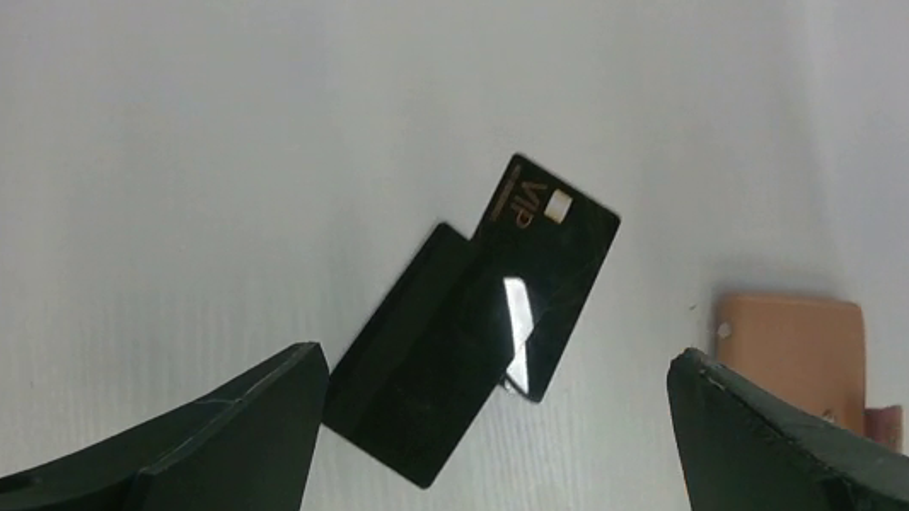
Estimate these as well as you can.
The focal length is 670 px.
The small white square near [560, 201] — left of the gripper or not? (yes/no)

No.

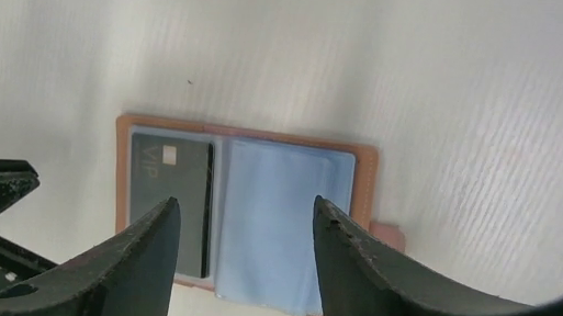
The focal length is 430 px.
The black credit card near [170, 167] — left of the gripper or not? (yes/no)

Yes.

